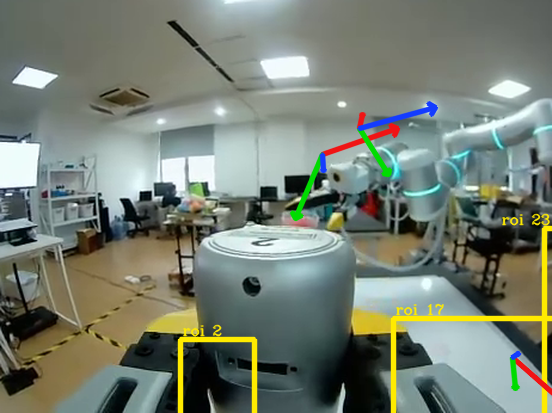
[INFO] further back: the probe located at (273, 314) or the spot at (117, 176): spot at (117, 176)
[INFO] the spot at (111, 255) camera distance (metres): 3.3
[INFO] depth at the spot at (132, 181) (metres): 4.9
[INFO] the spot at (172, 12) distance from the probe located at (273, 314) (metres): 2.5
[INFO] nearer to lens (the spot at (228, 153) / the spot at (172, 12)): spot at (172, 12)
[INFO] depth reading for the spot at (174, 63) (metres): 2.6
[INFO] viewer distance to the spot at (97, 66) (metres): 2.2
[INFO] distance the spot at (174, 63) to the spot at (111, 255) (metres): 3.0
